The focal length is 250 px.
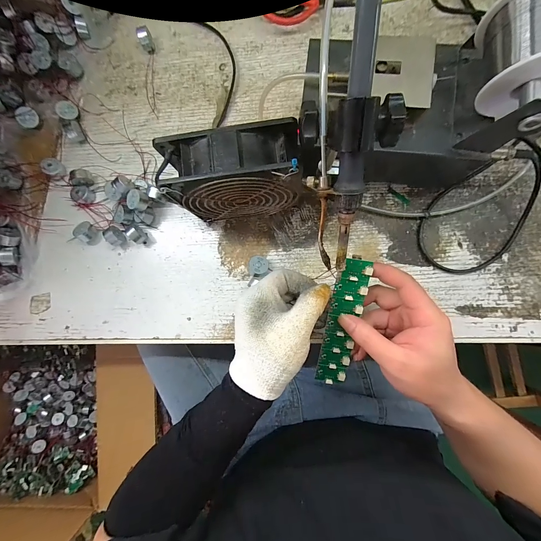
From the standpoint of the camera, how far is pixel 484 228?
29.3cm

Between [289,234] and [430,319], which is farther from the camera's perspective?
[289,234]

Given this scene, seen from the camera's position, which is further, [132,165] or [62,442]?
[62,442]

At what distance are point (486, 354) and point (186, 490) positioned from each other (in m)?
0.979

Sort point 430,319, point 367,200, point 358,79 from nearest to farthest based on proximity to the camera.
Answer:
point 358,79, point 430,319, point 367,200

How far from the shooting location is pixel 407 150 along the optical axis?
0.788ft

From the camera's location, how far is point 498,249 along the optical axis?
0.288 m

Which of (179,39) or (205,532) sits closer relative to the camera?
(205,532)

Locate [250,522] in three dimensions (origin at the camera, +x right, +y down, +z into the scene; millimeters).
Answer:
(-20, 250, 249)

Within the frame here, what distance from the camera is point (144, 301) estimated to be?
1.038 ft

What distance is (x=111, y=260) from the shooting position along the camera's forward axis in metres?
0.323

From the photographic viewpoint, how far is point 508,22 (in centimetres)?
19.2

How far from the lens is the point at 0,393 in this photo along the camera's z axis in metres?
0.542

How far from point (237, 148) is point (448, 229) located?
26.1 cm

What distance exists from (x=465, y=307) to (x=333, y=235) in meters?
0.171

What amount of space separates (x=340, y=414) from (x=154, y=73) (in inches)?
21.43

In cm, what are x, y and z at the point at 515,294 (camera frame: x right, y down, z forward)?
(27.6, 2.7, 28.4)

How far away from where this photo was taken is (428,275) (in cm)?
29.4

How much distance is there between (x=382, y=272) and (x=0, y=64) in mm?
520

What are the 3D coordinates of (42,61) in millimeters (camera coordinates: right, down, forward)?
(-291, -267, 322)

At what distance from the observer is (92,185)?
12.89 inches

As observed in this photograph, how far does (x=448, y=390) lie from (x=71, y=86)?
558 mm

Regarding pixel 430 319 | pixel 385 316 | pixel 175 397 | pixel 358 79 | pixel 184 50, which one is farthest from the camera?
pixel 175 397
